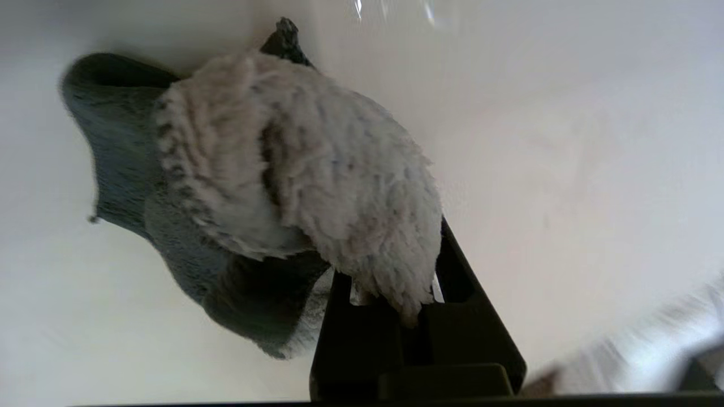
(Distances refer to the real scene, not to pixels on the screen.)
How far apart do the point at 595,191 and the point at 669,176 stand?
6.0 centimetres

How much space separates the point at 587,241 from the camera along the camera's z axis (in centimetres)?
23.6

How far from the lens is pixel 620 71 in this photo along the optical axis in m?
0.190

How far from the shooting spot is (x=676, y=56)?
7.80 inches

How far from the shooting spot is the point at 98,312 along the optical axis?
0.197 m

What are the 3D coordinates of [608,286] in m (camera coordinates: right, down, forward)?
(0.183, 0.061, 0.262)

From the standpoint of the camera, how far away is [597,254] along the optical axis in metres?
0.244

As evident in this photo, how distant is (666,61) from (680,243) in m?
0.146

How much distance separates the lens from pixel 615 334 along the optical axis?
28.8cm

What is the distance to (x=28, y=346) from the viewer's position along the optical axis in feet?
0.654

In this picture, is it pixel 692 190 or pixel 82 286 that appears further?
pixel 692 190

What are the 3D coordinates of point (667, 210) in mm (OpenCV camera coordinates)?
(213, 4, 245)

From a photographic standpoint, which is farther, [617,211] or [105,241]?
[617,211]

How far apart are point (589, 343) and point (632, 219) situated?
11.1 centimetres

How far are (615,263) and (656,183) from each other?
0.201 feet

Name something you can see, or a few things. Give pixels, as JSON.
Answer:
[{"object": "towel", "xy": [317, 169]}]

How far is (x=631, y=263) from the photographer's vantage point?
0.847 ft

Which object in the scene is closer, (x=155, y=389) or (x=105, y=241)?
(x=105, y=241)
